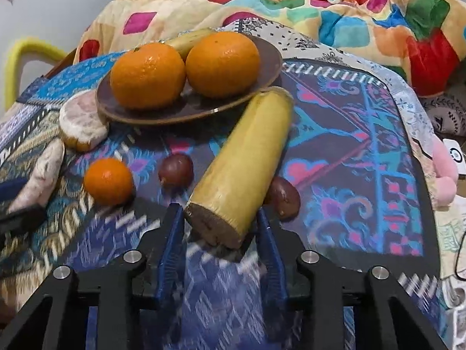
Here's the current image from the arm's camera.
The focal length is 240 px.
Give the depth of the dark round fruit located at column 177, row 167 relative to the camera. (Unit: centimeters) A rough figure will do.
Close to 15 cm.
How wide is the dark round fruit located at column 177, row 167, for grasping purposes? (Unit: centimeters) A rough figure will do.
roughly 2 cm
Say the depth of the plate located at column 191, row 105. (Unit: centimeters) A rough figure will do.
Around 20 cm.
